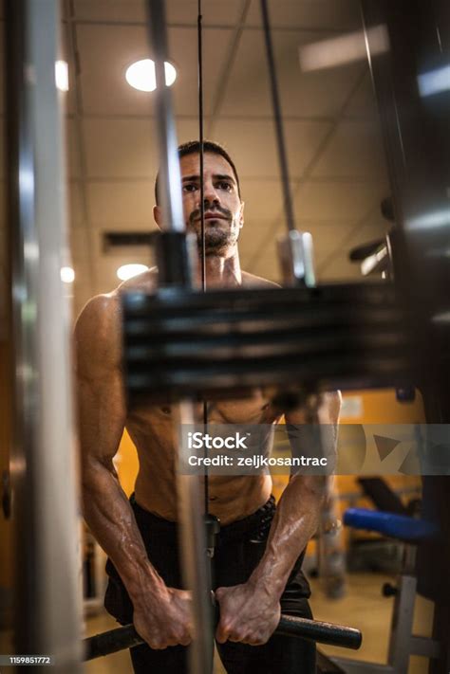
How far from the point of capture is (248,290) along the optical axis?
455mm

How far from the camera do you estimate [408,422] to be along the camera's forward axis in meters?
1.35

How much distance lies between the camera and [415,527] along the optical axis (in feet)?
5.55

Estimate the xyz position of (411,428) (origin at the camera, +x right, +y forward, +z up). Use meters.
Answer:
(0.38, 1.19, -0.19)

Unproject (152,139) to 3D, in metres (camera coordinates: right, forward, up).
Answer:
(-0.29, 2.26, 0.78)

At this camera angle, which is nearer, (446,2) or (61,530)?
(61,530)

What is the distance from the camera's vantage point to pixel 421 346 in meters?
0.50

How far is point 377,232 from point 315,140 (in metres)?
0.87

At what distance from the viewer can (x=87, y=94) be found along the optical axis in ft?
6.57

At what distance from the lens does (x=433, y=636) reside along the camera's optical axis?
58.1 inches

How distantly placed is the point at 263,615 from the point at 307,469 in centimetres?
28

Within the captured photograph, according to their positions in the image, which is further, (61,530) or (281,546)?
(281,546)

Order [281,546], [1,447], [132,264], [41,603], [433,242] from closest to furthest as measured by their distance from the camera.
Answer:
1. [41,603]
2. [433,242]
3. [281,546]
4. [1,447]
5. [132,264]

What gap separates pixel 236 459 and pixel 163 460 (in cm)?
15

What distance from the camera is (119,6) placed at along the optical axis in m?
1.64

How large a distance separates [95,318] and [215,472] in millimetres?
389

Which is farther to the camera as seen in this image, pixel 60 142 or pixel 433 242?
pixel 433 242

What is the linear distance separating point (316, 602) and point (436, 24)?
306cm

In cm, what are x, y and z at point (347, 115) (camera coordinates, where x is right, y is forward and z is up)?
(48, 226, 87)

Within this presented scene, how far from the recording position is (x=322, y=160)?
2.53m

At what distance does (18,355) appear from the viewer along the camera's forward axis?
46 cm

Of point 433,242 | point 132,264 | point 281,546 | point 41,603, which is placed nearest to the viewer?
point 41,603

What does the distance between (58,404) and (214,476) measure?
0.77 metres
